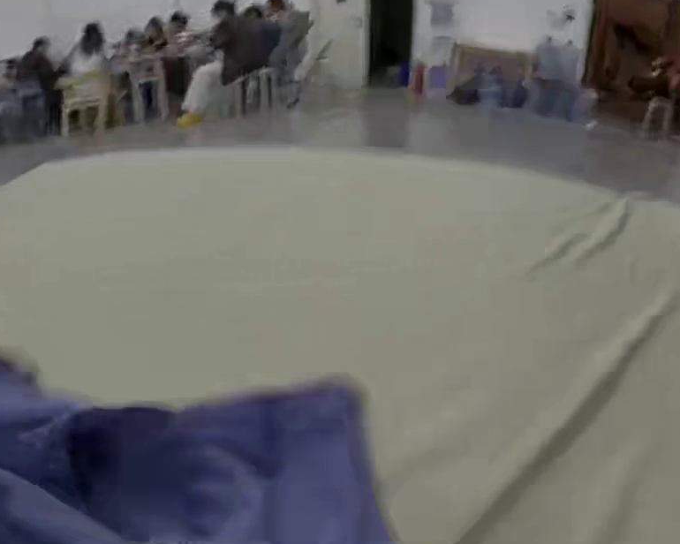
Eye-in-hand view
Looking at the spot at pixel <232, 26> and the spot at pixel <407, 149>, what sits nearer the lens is the spot at pixel <407, 149>.
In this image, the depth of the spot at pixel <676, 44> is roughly 5.7 m.
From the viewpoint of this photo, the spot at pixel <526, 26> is 5.8 m away.
